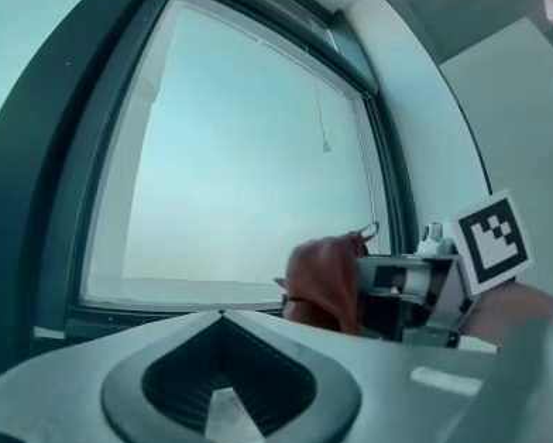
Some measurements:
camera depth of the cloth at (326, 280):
20 centimeters
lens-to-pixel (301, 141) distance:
58 centimeters
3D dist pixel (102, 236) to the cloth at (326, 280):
30 centimeters
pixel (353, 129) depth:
81 centimeters
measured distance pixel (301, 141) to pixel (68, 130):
53 centimeters
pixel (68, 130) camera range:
16 centimeters
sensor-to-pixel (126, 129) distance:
29 centimeters
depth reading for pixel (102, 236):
24 centimeters
